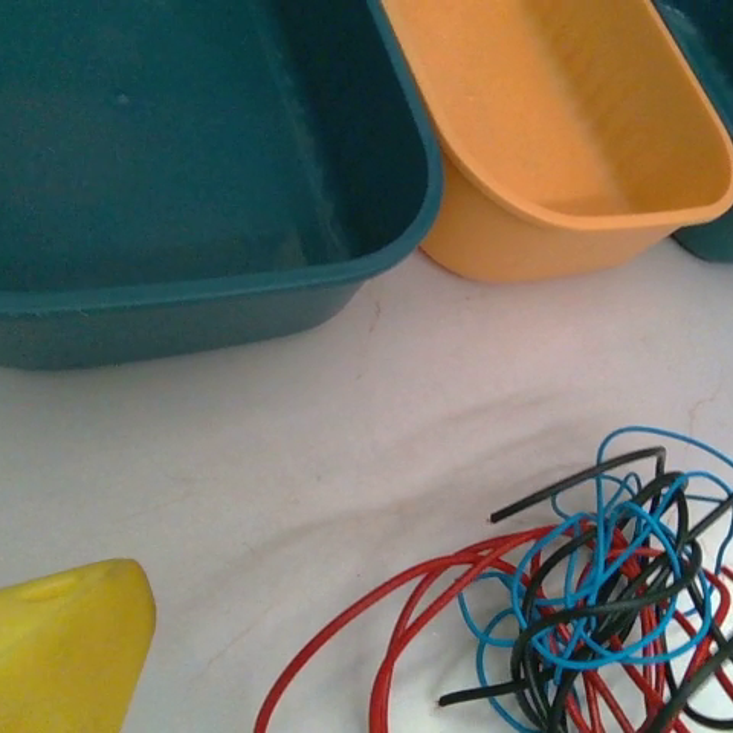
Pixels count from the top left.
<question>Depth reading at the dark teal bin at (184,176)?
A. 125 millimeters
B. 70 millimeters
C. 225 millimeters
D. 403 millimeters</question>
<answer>C</answer>
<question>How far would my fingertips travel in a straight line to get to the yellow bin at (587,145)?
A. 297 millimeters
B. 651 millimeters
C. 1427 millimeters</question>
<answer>A</answer>
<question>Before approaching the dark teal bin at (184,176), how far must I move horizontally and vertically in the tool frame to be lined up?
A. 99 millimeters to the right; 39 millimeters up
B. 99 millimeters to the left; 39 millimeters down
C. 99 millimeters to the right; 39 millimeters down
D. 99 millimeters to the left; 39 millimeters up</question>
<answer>D</answer>
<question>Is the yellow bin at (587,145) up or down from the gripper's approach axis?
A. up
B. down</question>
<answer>A</answer>
